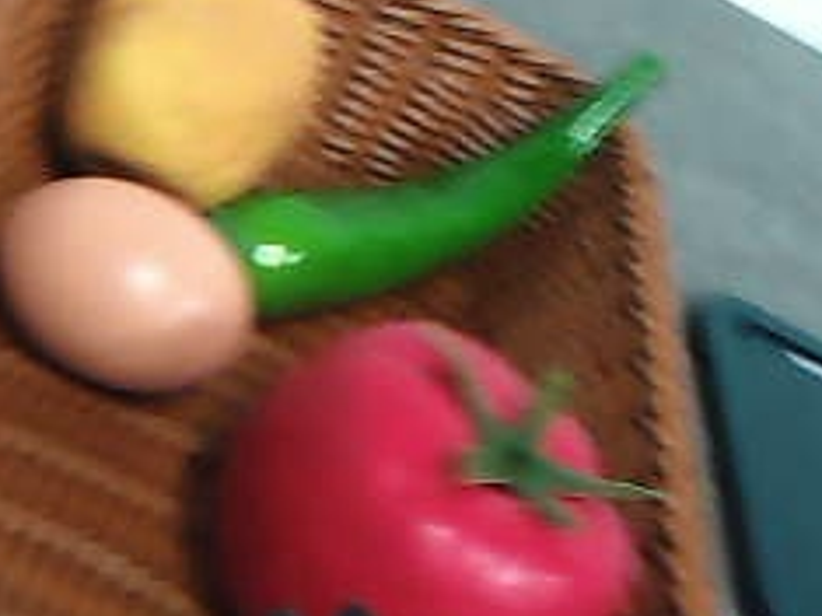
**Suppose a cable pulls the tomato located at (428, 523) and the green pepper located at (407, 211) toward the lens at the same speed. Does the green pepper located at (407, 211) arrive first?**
No.

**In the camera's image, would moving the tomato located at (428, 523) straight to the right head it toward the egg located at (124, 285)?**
No.

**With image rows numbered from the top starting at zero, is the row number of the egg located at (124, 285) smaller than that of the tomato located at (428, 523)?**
Yes.

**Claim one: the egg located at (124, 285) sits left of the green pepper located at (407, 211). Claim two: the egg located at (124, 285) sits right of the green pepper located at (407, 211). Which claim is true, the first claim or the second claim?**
The first claim.

